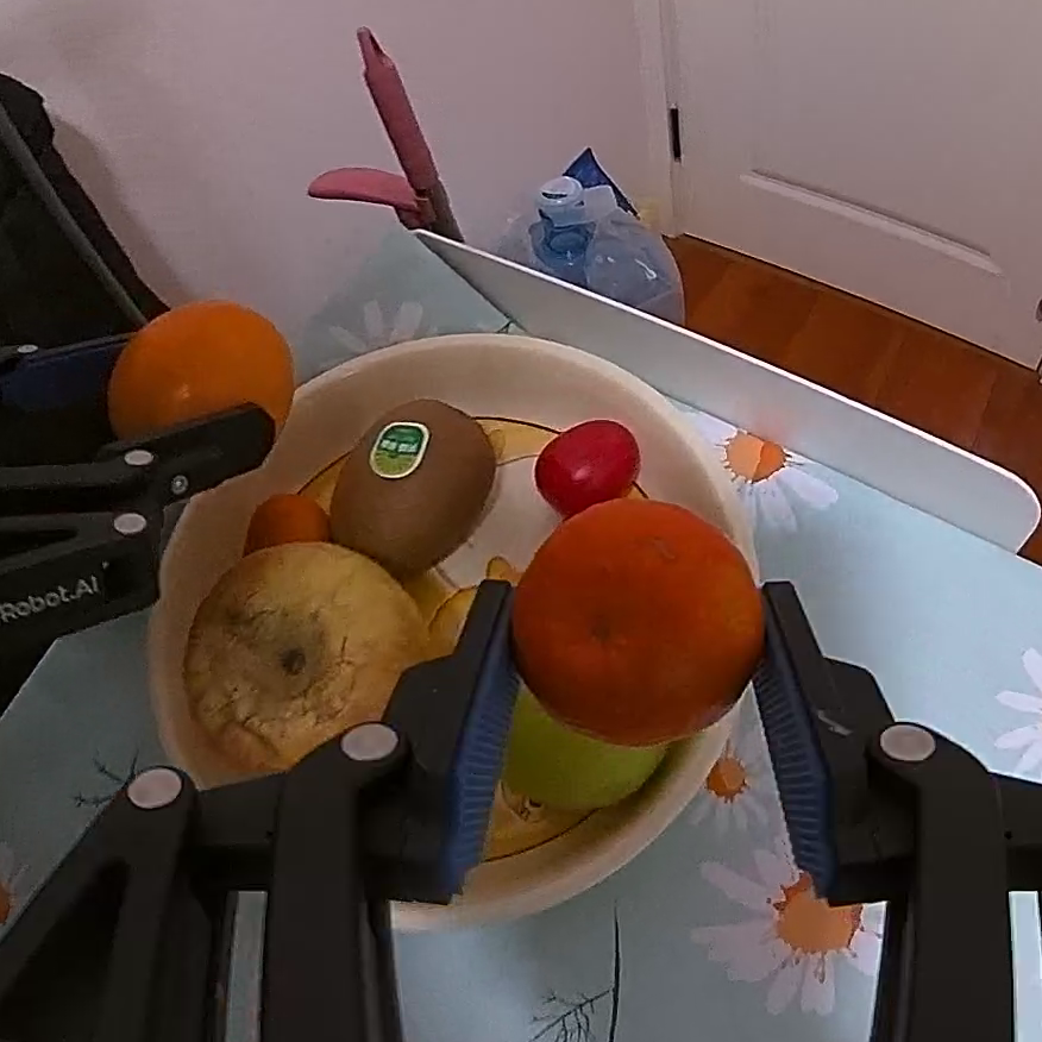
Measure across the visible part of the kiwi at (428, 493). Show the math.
Physical size: about 4.7 cm
Endpoints: (351, 450), (477, 520)
Size in the image = sqrt((477 - 351)^2 + (520 - 450)^2) = 144 px
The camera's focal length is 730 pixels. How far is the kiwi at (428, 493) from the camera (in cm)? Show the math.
Distance from the camera = focal length * physical size / size in the image = 730 * 4.7 / 144 = 23.8 cm
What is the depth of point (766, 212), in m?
1.301
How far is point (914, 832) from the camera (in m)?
0.063
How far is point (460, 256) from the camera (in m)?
0.291
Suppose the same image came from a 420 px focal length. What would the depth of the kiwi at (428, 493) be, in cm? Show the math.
Distance from the camera = focal length * physical size / size in the image = 420 * 4.7 / 144 = 13.7 cm
